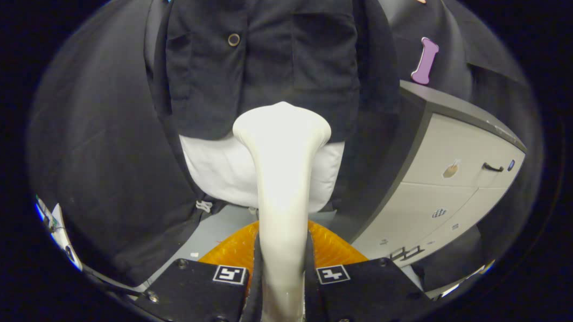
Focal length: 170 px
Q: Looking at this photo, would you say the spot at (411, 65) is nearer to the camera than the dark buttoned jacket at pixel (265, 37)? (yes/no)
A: No
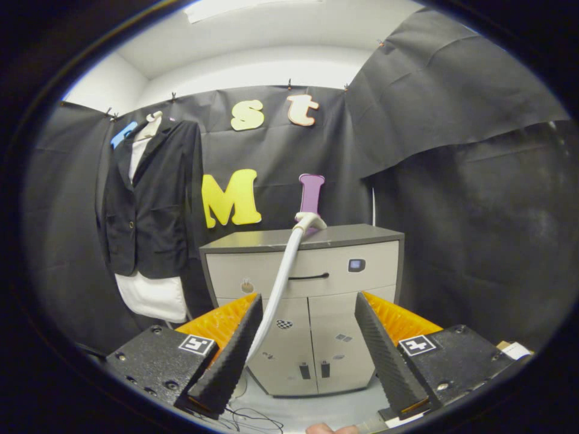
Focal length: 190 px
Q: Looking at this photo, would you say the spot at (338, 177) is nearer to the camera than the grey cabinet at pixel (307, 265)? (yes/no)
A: No
